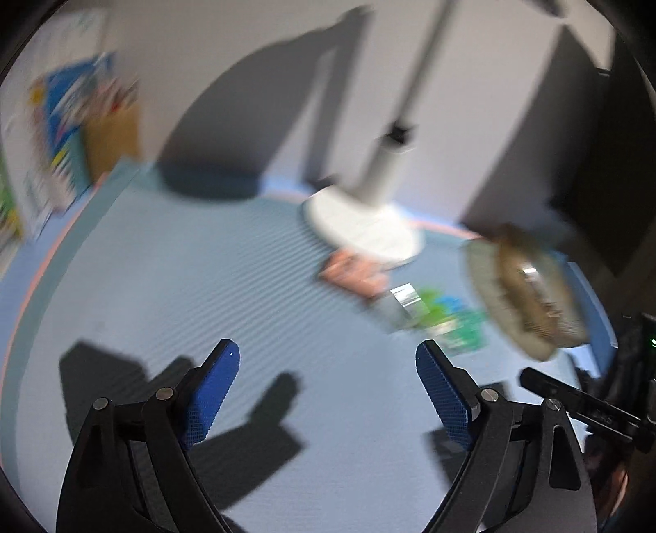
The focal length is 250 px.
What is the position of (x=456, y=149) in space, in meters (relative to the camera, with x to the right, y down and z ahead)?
(0.216, -0.204, 0.337)

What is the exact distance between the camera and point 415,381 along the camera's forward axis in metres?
0.20

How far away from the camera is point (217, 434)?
13.0cm

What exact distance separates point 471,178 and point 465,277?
0.641 ft

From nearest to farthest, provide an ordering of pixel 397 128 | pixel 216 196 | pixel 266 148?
pixel 397 128
pixel 216 196
pixel 266 148

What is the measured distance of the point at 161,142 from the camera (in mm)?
287

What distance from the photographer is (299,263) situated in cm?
25.3

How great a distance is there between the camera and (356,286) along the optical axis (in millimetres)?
229

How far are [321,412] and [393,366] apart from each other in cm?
7.7

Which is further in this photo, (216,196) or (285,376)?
(216,196)

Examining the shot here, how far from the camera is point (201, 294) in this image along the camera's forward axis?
7.69 inches

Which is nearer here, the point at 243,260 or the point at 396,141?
the point at 243,260

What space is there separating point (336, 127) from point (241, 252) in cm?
22.4

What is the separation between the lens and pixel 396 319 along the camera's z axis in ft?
0.79

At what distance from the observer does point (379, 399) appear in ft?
0.59

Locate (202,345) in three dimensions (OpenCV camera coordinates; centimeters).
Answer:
(-9.3, 5.4, 16.8)

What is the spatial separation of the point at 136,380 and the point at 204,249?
14.0 cm
